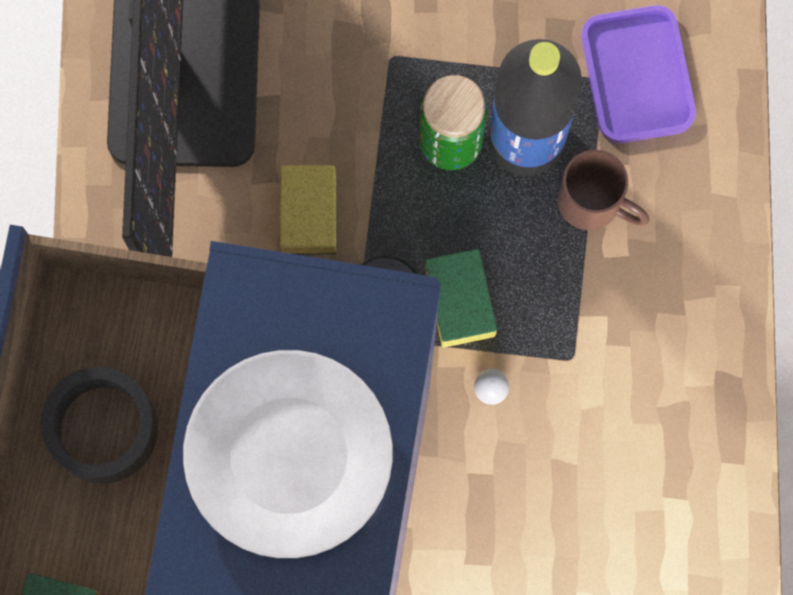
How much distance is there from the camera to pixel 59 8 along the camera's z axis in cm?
335.0

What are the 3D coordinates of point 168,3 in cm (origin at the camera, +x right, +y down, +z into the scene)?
(-24.1, -31.0, 229.4)

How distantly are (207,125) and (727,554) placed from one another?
0.763m

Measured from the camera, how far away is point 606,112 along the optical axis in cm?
250.8

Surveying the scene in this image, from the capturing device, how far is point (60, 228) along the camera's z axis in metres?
2.483

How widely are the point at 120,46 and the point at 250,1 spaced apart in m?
0.160

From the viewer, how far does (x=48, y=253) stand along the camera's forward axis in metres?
1.929

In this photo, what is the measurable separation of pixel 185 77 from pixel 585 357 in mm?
562

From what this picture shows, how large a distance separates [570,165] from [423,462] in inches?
14.55

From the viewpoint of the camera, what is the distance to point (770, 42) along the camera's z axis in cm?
334.1

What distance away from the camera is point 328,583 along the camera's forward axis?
1.809 meters

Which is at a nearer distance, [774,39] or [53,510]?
[53,510]

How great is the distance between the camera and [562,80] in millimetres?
2237

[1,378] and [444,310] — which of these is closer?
[1,378]

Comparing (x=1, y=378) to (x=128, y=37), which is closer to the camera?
(x=1, y=378)

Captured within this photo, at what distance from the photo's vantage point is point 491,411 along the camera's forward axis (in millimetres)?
2442

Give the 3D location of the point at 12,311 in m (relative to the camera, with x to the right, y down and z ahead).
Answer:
(-0.333, 0.012, 1.884)
